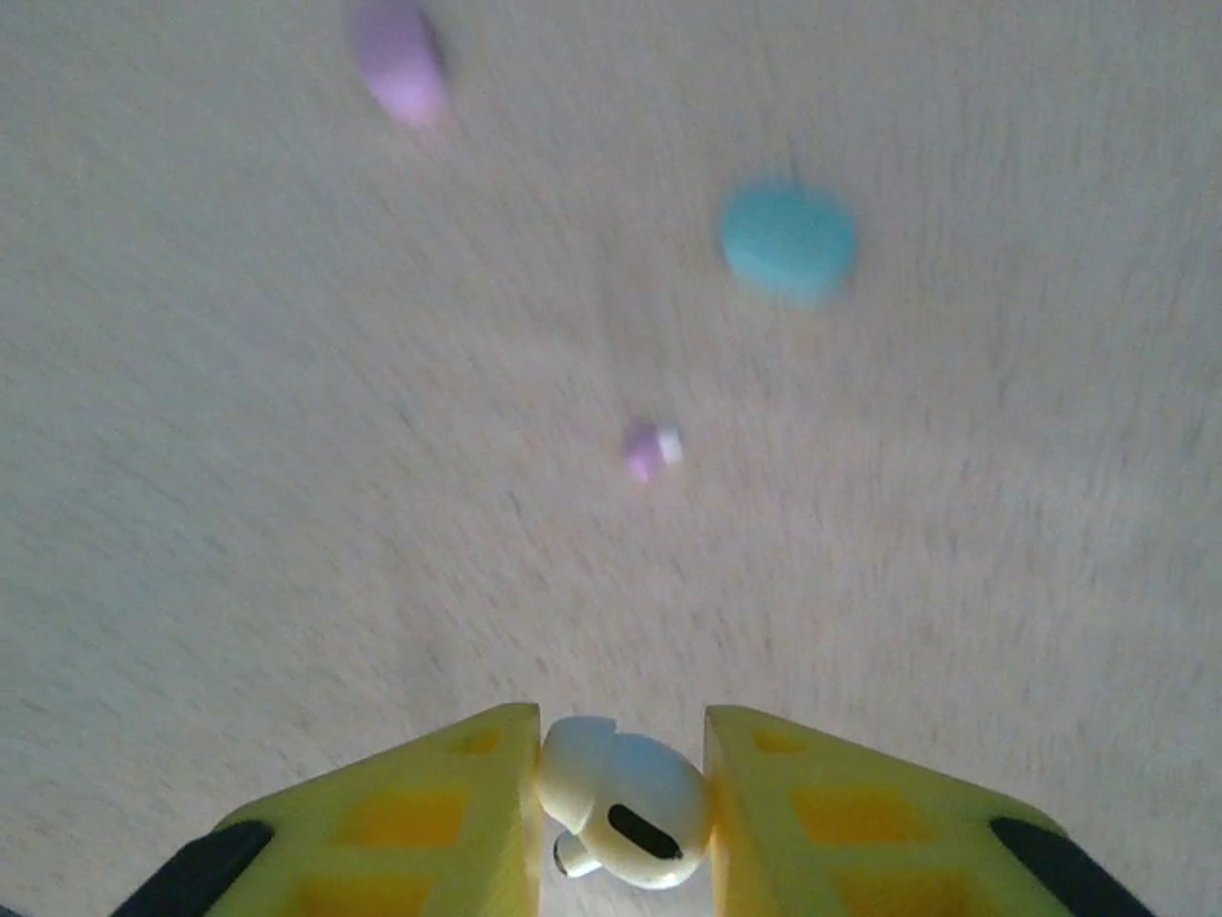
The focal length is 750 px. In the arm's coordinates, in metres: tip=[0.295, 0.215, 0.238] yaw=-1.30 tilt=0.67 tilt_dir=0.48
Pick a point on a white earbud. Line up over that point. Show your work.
White earbud: at (621, 799)
Where the gripper would land: (624, 743)
Gap right in the image ≈ 0.002 m
Gap up in the image ≈ -0.005 m
Image right, in the arm's axes = (cos(yaw), sin(yaw)) = (cos(-1.30), sin(-1.30)) = (0.267, -0.964)
Image up, in the arm's axes = (-sin(yaw), cos(yaw)) = (0.964, 0.267)
Move = gap right × image right + gap up × image up = 0.002 × (0.267, -0.964) + (-0.005) × (0.964, 0.267) = (-0.004, -0.003) m
Target = tip + move = (0.295, 0.215) + (-0.004, -0.003) = (0.291, 0.212) m
Length of the move = √((-0.004)² + (-0.003)²) = 0.005 m
Lined up before the move (within 0.02 m)? 0.005 < 0.02, so yes
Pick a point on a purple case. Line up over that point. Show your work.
Purple case: at (401, 58)
Where the gripper would land: (624, 743)
Gap right in the image ≈ -0.140 m
Gap up in the image ≈ 0.283 m
Image right, in the arm's axes = (cos(yaw), sin(yaw)) = (cos(-1.30), sin(-1.30)) = (0.267, -0.964)
Image up, in the arm's axes = (-sin(yaw), cos(yaw)) = (0.964, 0.267)
Move = gap right × image right + gap up × image up = -0.140 × (0.267, -0.964) + 0.283 × (0.964, 0.267) = (0.235, 0.211) m
Target = tip + move = (0.295, 0.215) + (0.235, 0.211) = (0.530, 0.426) m
Length of the move = √(0.235² + 0.211²) = 0.316 m
Lined up before the move (within 0.02 m)? 0.316 ≥ 0.02, so no
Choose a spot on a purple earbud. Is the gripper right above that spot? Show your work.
Purple earbud: at (650, 449)
Where the gripper would land: (624, 743)
Gap right in the image ≈ -0.023 m (measured parallel to the ground, though from here the point appears right of the landing spot)
Gap up in the image ≈ 0.085 m
Image right, in the arm's axes = (cos(yaw), sin(yaw)) = (cos(-1.30), sin(-1.30)) = (0.267, -0.964)
Image up, in the arm's axes = (-sin(yaw), cos(yaw)) = (0.964, 0.267)
Move = gap right × image right + gap up × image up = -0.023 × (0.267, -0.964) + 0.085 × (0.964, 0.267) = (0.076, 0.045) m
Target = tip + move = (0.295, 0.215) + (0.076, 0.045) = (0.371, 0.260) m
Length of the move = √(0.076² + 0.045²) = 0.088 m
Lined up (within 0.02 m)? 0.088 ≥ 0.02, so no
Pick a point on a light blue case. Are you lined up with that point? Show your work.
Light blue case: at (787, 239)
Where the gripper would land: (624, 743)
Gap right in the image ≈ 0.039 m
Gap up in the image ≈ 0.170 m
Image right, in the arm's axes = (cos(yaw), sin(yaw)) = (cos(-1.30), sin(-1.30)) = (0.267, -0.964)
Image up, in the arm's axes = (-sin(yaw), cos(yaw)) = (0.964, 0.267)
Move = gap right × image right + gap up × image up = 0.039 × (0.267, -0.964) + 0.170 × (0.964, 0.267) = (0.174, 0.008) m
Target = tip + move = (0.295, 0.215) + (0.174, 0.008) = (0.469, 0.223) m
Length of the move = √(0.174² + 0.008²) = 0.174 m
Lined up (within 0.02 m)? 0.174 ≥ 0.02, so no
